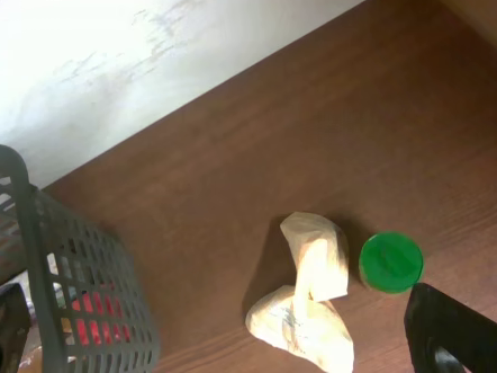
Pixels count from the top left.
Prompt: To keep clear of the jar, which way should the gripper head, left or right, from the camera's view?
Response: Left.

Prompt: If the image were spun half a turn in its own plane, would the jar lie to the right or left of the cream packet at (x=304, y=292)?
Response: Left.

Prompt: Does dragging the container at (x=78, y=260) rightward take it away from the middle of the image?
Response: No.

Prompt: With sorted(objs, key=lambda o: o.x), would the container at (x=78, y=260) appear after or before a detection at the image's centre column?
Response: Before.

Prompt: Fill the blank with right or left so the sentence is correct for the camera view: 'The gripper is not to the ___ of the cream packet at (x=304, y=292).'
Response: Right.

